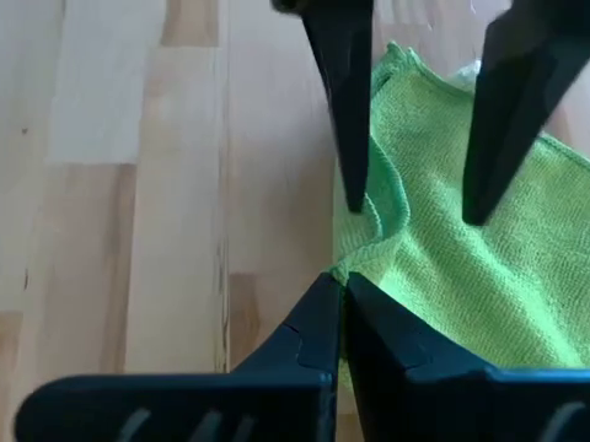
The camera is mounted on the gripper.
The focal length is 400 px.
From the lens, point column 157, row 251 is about nineteen centimetres away.
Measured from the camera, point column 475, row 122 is fourteen centimetres away.
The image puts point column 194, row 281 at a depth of eighteen centimetres.
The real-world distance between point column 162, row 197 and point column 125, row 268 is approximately four centimetres.
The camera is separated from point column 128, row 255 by eighteen centimetres.
